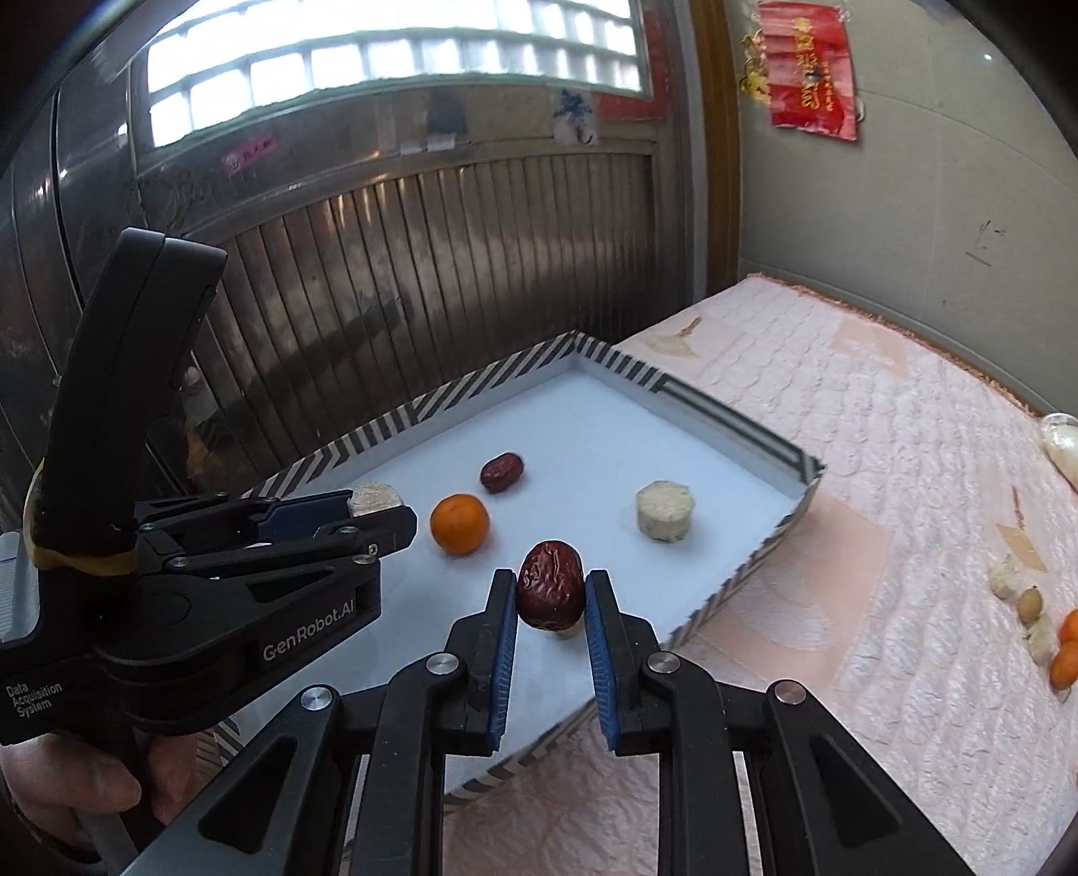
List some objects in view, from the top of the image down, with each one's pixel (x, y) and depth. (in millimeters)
white tray: [558, 438], 284 mm
small brown nut: [500, 472], 244 mm
white cylindrical piece: [664, 509], 202 mm
orange fruit: [459, 523], 207 mm

